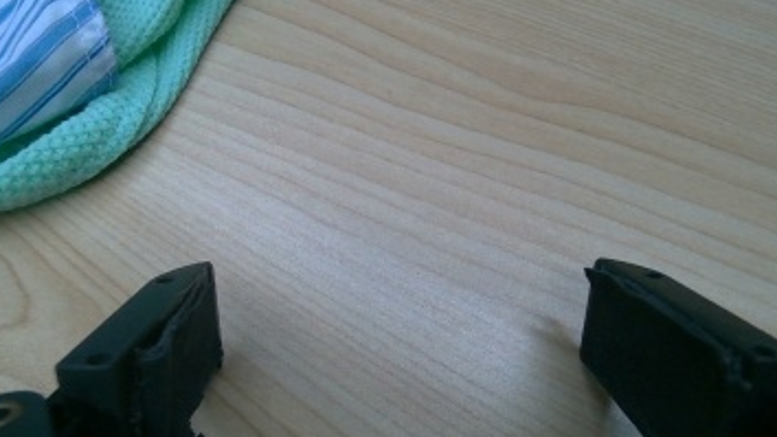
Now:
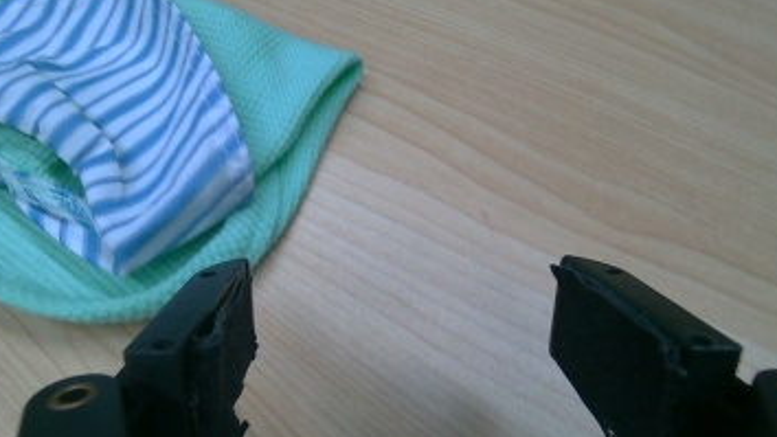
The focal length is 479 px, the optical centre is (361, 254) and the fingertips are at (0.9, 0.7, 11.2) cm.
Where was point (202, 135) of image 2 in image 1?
[47, 0]
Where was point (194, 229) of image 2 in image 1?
[42, 108]
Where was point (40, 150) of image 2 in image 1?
out of view
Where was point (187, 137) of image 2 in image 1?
[32, 8]
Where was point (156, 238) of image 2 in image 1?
out of view
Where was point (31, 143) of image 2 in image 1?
out of view
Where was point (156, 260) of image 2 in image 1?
out of view
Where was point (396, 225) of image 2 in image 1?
[288, 107]
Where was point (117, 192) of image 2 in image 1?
out of view
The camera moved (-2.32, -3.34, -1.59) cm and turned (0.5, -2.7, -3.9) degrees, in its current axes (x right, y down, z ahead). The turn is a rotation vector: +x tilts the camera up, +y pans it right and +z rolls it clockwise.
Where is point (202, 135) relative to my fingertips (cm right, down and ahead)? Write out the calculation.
Same point in image 1: (47, 0)
Lens distortion: small
With the camera's turn undone = (47, 0) rotated by (-0.5, 2.7, 3.9) degrees = (97, -7)
Disparity in y = -7 - 135 = -142 px
Pixels from centre = -7 - 254 = -261 px
Depth = (focal length * move down - pixels from centre * move ahead) / disparity = (479 * (-3.34) - (-261) * (-1.59)) / (-142) = (-1599.86 - 414.99) / (-142) = -2014.85 / (-142) = 14.2 cm
Right of the camera = (x - centre x) * depth / focal length = (202 - 361) * 14.2 / 479 = -4.7 cm
Down from the camera = (y - centre y) * depth / focal length = (135 - 254) * 14.2 / 479 = -3.5 cm
Offset = (right, down, depth) - fingertips = (-4.7, -3.5, 14.2) - (0.9, 0.7, 11.2) = (-5.6, -4.2, 3.0) cm
Is that point where the fingertips would close? no
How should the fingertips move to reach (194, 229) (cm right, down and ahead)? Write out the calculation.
Same point in image 1: (42, 108)
Lens distortion: small
With the camera's turn undone = (42, 108) rotated by (-0.5, 2.7, 3.9) degrees = (84, 97)
Disparity in y = 97 - 229 = -132 px
Pixels from centre = 97 - 254 = -157 px
Depth = (focal length * move down - pixels from centre * move ahead) / disparity = (479 * (-3.34) - (-157) * (-1.59)) / (-132) = (-1599.86 - 249.63) / (-132) = -1849.49 / (-132) = 14.0 cm
Right of the camera = (x - centre x) * depth / focal length = (194 - 361) * 14.0 / 479 = -4.9 cm
Down from the camera = (y - centre y) * depth / focal length = (229 - 254) * 14.0 / 479 = -0.7 cm
Offset = (right, down, depth) - fingertips = (-4.9, -0.7, 14.0) - (0.9, 0.7, 11.2) = (-5.8, -1.4, 2.8) cm
Is that point where the fingertips would close? no
